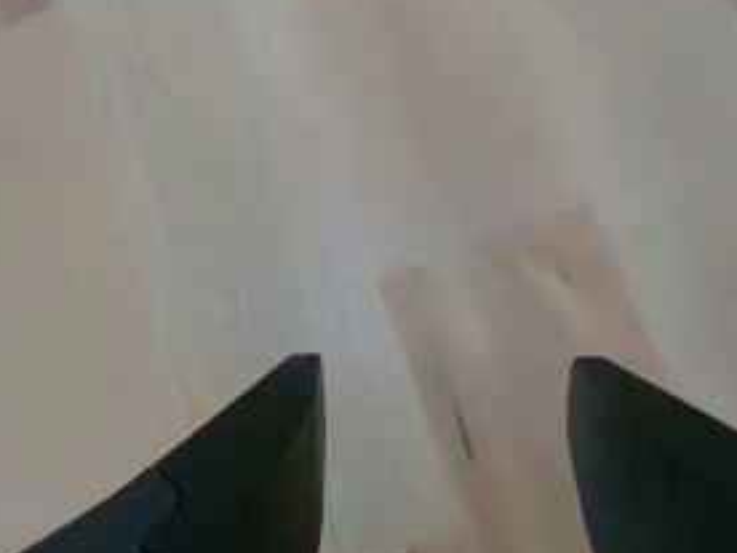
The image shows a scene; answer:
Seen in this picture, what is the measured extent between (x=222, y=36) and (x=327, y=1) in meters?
0.02

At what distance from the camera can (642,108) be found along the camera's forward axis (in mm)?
168

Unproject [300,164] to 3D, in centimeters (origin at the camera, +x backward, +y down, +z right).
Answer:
(-17.1, -2.2, -1.3)

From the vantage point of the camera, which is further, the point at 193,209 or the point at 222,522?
the point at 193,209

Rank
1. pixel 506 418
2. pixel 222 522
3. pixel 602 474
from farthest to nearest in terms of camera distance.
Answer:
1. pixel 506 418
2. pixel 602 474
3. pixel 222 522

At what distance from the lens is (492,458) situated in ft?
0.52

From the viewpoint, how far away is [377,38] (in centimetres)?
17.4

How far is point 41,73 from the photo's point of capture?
17.8cm

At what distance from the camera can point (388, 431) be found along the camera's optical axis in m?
0.16

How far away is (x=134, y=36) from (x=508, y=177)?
8.3cm

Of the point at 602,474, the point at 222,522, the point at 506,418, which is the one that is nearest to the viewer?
the point at 222,522

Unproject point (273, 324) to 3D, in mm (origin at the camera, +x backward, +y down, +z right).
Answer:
(-166, 9, -18)

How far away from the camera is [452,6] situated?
175 mm

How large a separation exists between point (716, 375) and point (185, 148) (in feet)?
0.36

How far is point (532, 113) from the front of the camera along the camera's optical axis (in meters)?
0.17

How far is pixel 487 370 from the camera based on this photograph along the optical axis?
0.16 metres

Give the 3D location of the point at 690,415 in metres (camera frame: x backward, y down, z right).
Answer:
(-0.088, 0.014, 0.032)

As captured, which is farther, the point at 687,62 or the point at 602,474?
the point at 687,62

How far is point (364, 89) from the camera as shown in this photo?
0.567 ft

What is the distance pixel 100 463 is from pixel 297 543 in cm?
8.9

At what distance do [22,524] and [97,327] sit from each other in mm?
39

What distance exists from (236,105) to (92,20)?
0.122 feet
